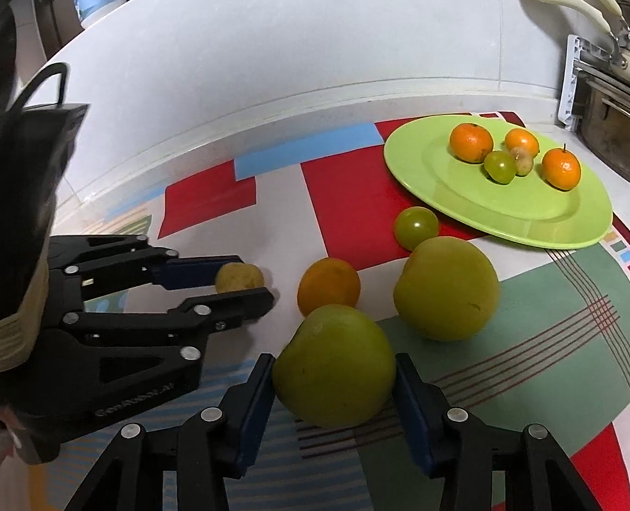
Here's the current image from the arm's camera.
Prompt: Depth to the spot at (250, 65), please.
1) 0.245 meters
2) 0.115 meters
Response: 1)

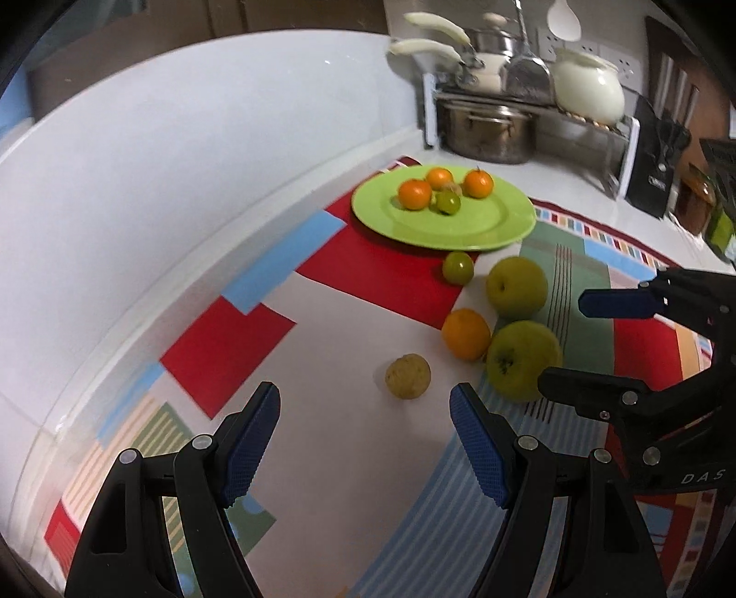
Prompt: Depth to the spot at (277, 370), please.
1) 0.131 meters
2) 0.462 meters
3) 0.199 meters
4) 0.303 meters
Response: 3)

